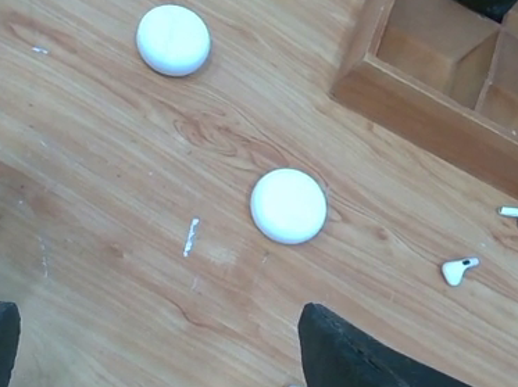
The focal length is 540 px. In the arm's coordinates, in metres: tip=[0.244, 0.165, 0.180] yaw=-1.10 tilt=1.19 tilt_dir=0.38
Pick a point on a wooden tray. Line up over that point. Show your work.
Wooden tray: at (507, 99)
Where the gripper would land: (100, 372)
Offset right in the image ≈ 0.309 m
Offset up in the image ≈ 0.220 m
Image right, in the arm's axes = (cos(yaw), sin(yaw)) = (cos(-1.10), sin(-1.10)) = (0.454, -0.891)
Image up, in the arm's axes = (-sin(yaw), cos(yaw)) = (0.891, 0.454)
Move = offset right × image right + offset up × image up = 0.309 × (0.454, -0.891) + 0.220 × (0.891, 0.454) = (0.336, -0.175) m
New position = tip + move = (0.244, 0.165) + (0.336, -0.175) = (0.580, -0.010) m
Length of the move = √(0.336² + (-0.175)²) = 0.379 m
Lined up to begin with (within 0.02 m)? 0.379 ≥ 0.02, so no
